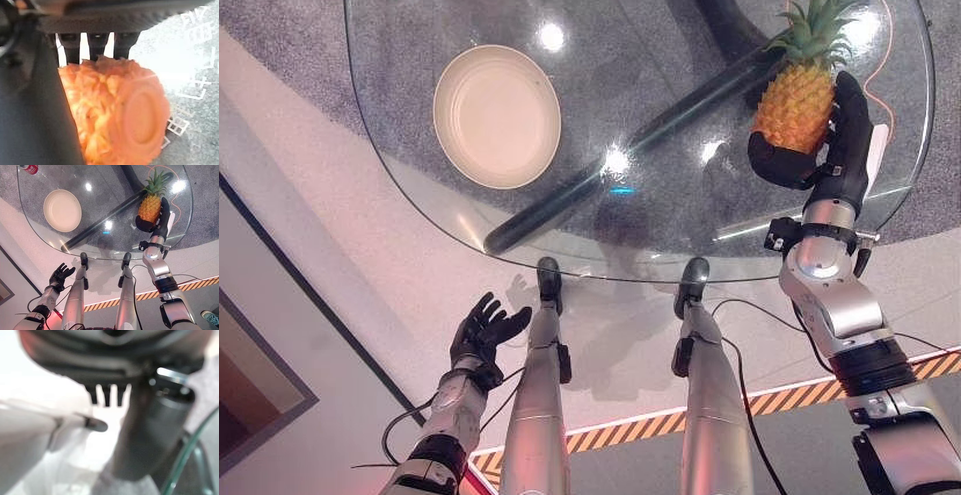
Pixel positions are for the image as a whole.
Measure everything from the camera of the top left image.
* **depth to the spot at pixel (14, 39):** 1.7 in
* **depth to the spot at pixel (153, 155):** 4.5 in
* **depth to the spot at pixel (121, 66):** 4.4 in
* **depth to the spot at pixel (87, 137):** 3.8 in
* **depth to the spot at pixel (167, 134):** 6.3 in
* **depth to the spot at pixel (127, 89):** 4.1 in
